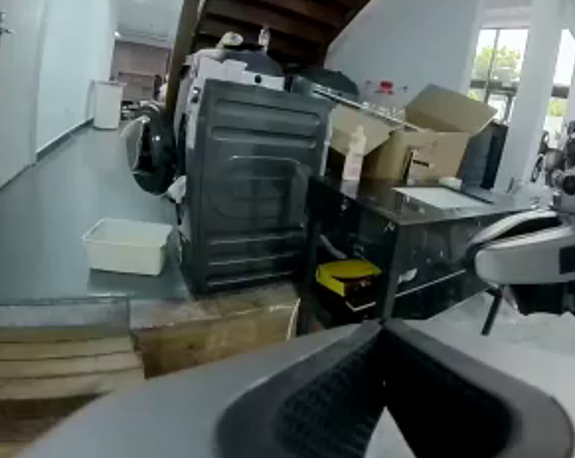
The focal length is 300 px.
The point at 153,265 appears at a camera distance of 1.37 m.
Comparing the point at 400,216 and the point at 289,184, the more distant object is the point at 289,184.
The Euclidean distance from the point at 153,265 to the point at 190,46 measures 2.16 m.
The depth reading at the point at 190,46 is 2.50 m.
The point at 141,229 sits 1.55 m from the camera.
